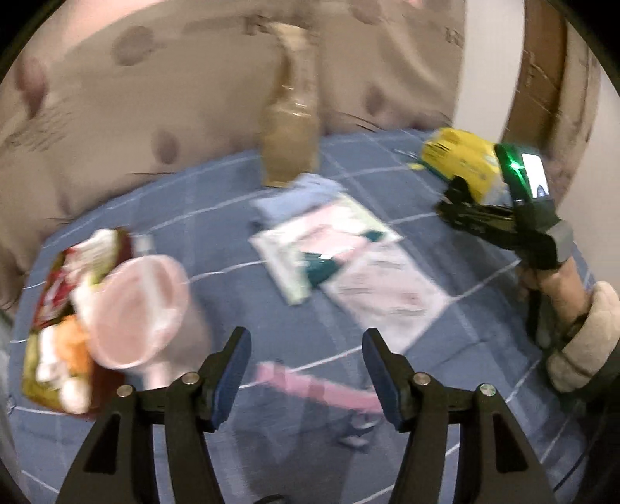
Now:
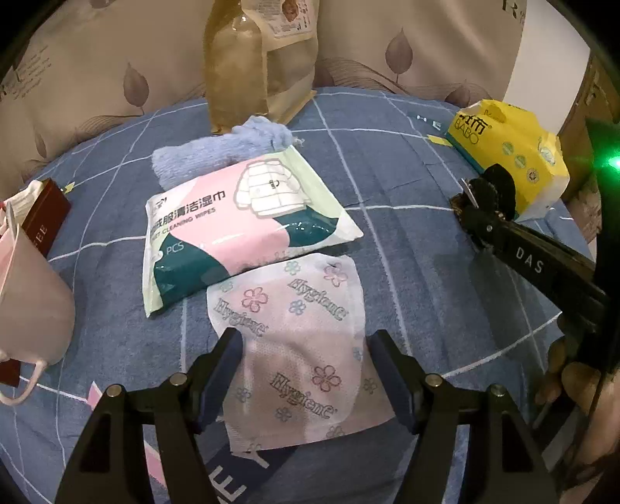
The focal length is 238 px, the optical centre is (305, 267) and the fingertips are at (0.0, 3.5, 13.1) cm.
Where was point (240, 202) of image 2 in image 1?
[337, 229]
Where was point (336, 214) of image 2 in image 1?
[384, 228]
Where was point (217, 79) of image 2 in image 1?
[274, 147]
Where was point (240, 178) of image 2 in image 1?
[331, 215]
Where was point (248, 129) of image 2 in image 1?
[313, 184]
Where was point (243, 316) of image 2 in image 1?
[358, 288]
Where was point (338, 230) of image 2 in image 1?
[388, 237]
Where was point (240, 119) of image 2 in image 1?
[292, 175]
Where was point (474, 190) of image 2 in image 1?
[447, 196]
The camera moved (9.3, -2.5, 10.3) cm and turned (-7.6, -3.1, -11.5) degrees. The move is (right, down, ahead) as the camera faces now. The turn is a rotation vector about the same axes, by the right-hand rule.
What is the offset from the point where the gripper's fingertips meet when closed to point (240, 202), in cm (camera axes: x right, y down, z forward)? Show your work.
Match in image 1: (337, 229)
Lens distortion: small
Corrected for the turn = (337, 229) rotated by (7.6, 3.1, 11.5) degrees = (362, 204)
Disparity in x = 362 - 240 = 122 px
Pixels from centre = 362 - 305 = 57 px
Depth = (focal length * move right - pixels from centre * move ahead) / disparity = (238 * 9.3 - 57 * 10.3) / 122 = (2213.4 - 587.1) / 122 = 1626.3 / 122 = 13.3 cm
Right of the camera ≈ -3.9 cm
Down from the camera ≈ -3.8 cm
Offset = (right, down, depth) - fingertips = (-3.9, -3.8, 13.3) - (0.0, 3.5, 13.1) = (-3.9, -7.3, 0.2) cm
Between the fingers? no
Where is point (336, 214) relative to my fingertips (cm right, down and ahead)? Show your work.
Match in image 1: (384, 228)
Lens distortion: too large to triangulate
Depth by eye ≈ 14.2 cm
Right of the camera = (x - centre x) * depth / focal length = (336 - 305) * 14.2 / 238 = 1.8 cm
Down from the camera = (y - centre y) * depth / focal length = (214 - 267) * 14.2 / 238 = -3.2 cm
Offset = (right, down, depth) - fingertips = (1.8, -3.2, 14.2) - (0.0, 3.5, 13.1) = (1.8, -6.7, 1.1) cm
Between the fingers? no
